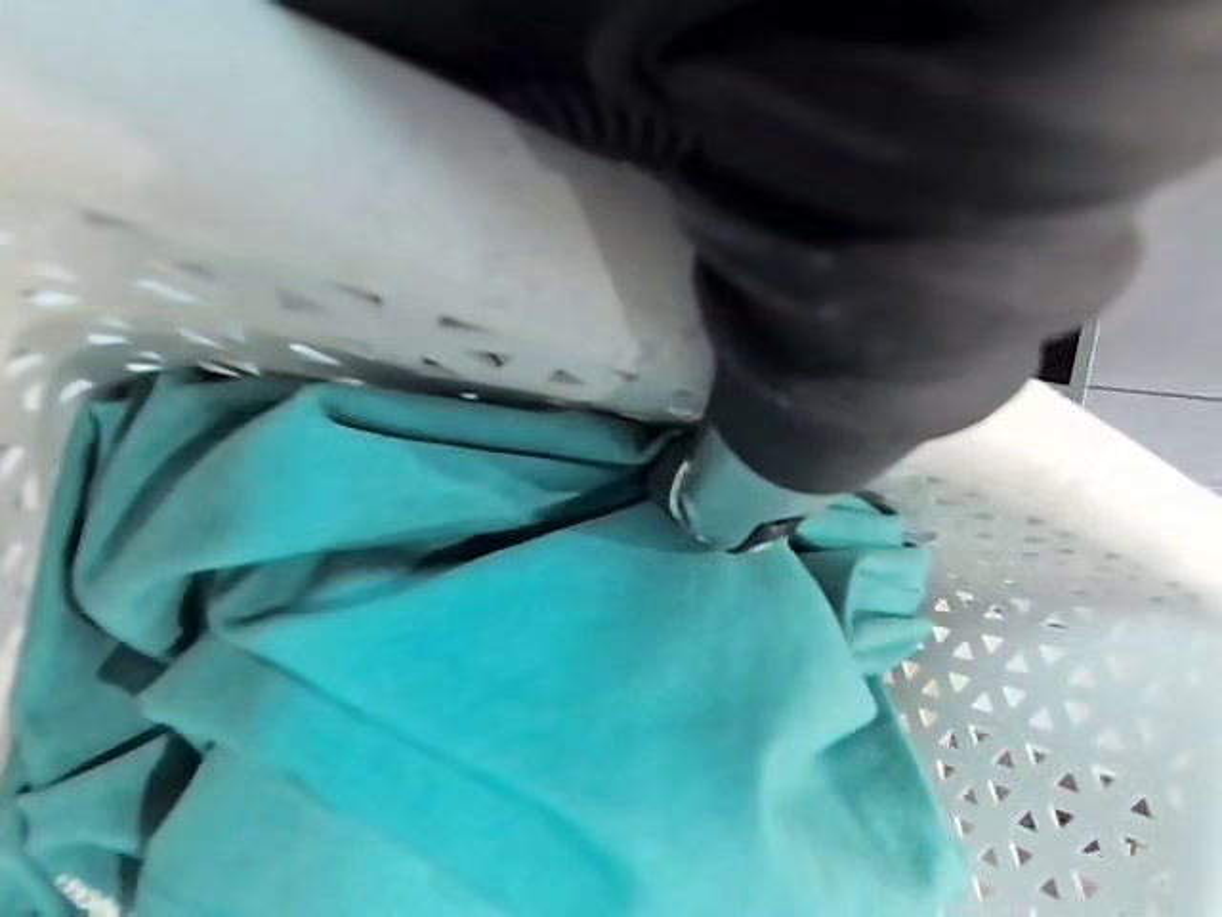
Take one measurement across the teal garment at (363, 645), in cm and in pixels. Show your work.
Physical size ≈ 18.1 cm
Opposite edges: (25, 645), (915, 645)
Size in the image = 915 - 25 = 890 px
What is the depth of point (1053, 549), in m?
0.14
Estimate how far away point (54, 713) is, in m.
0.10
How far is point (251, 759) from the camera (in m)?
0.09
